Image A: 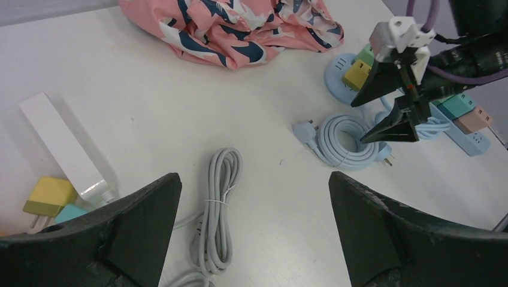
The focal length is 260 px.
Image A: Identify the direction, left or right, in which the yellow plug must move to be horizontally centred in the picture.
left

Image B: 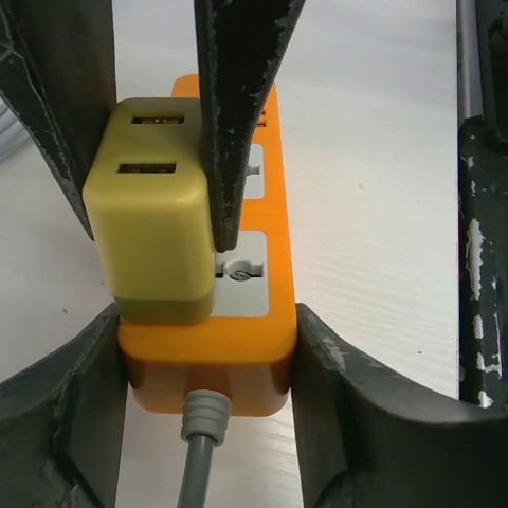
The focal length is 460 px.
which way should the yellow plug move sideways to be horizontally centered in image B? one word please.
right

